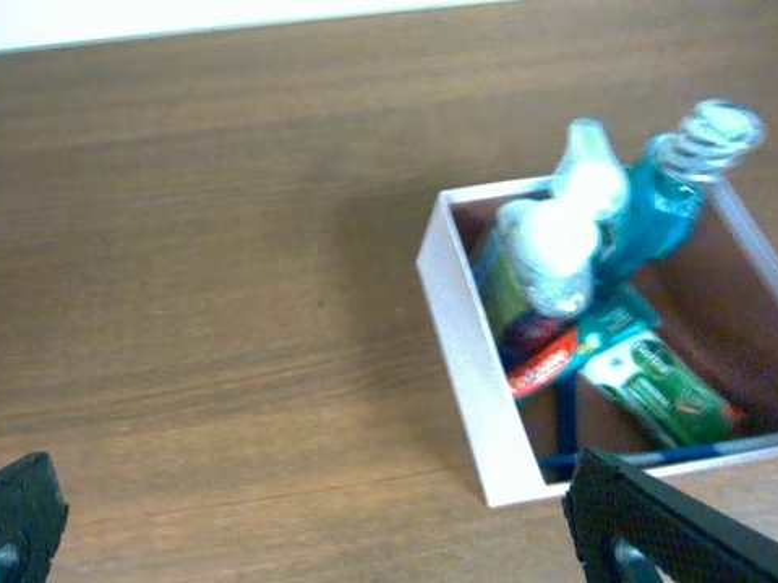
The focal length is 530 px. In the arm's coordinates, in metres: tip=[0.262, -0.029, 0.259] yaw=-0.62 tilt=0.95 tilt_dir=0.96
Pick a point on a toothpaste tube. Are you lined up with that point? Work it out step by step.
Toothpaste tube: at (639, 373)
Where the gripper would land, going straight down: (320, 546)
Offset right in the image ≈ 0.216 m
Offset up in the image ≈ 0.105 m
Image right, in the arm's axes = (cos(yaw), sin(yaw)) = (cos(-0.62), sin(-0.62)) = (0.814, -0.581)
Image up, in the arm's axes = (-sin(yaw), cos(yaw)) = (0.581, 0.814)
Move = offset right × image right + offset up × image up = 0.216 × (0.814, -0.581) + 0.105 × (0.581, 0.814) = (0.237, -0.040) m
New position = tip + move = (0.262, -0.029) + (0.237, -0.040) = (0.499, -0.069) m
Length of the move = √(0.237² + (-0.040)²) = 0.240 m
Lined up (within 0.02 m)? 0.240 ≥ 0.02, so no
